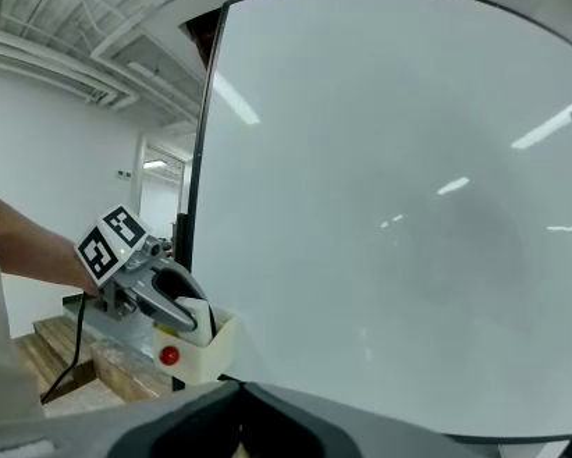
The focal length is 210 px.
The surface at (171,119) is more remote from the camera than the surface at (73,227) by 1.120 meters.
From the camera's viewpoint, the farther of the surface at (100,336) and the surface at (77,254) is the surface at (100,336).
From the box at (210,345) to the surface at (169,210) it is 3.736 meters.
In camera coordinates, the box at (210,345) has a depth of 0.250 meters.
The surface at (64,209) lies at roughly 1.355 meters from the camera.
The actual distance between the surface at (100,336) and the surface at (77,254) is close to 1.559 meters.
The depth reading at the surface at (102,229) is 0.180 meters.
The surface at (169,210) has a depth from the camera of 3.397 meters.
